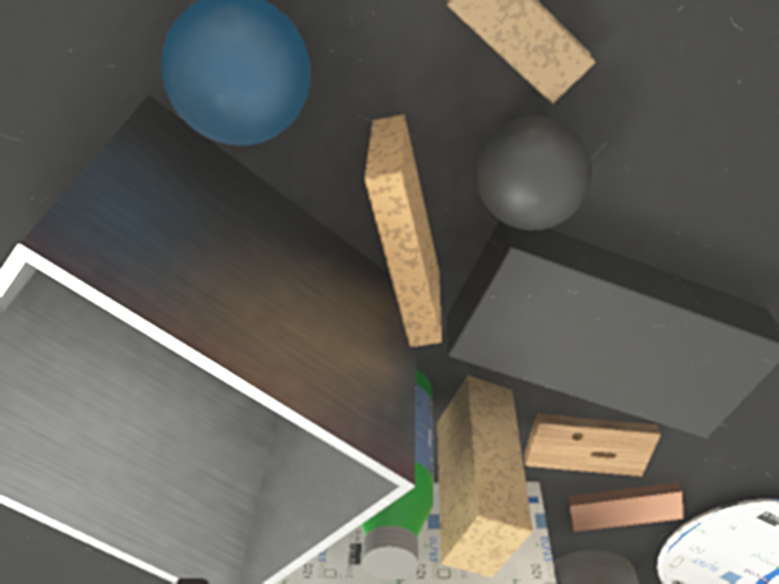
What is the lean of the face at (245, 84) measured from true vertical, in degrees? 69 deg
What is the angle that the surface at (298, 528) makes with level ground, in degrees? 90 deg
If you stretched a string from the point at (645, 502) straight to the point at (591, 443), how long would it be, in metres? 0.081 meters
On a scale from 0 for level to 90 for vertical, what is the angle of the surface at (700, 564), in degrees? 1 deg
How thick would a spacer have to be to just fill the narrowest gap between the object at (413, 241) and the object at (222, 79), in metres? 0.037 meters
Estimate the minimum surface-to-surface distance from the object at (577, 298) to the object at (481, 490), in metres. 0.040 meters
